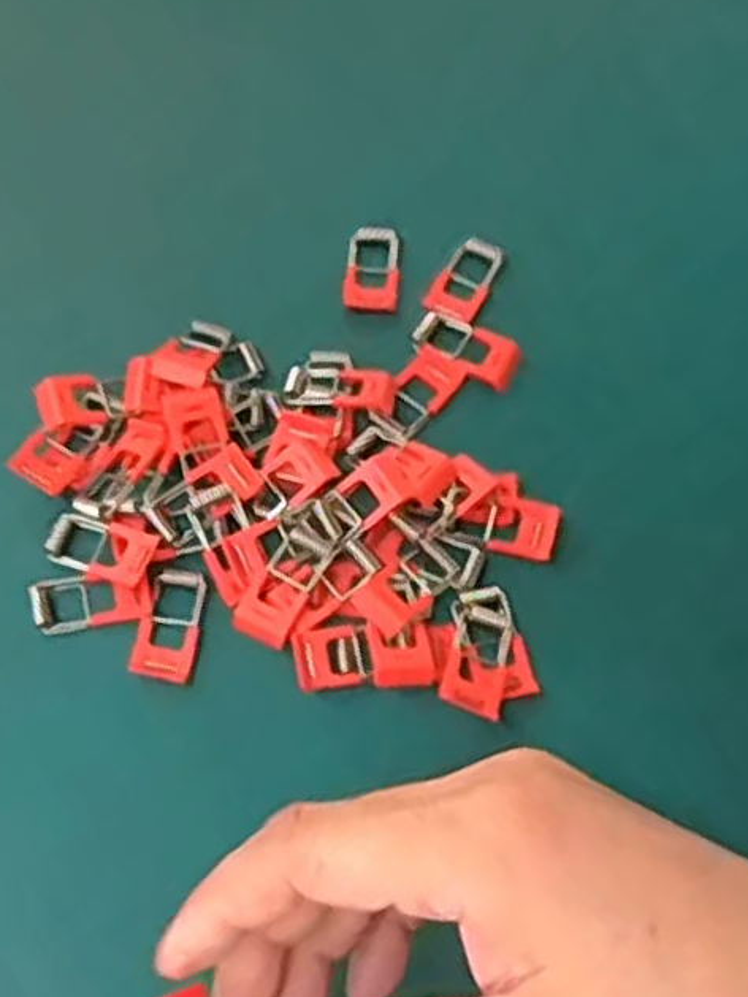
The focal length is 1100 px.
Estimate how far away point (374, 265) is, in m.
0.392
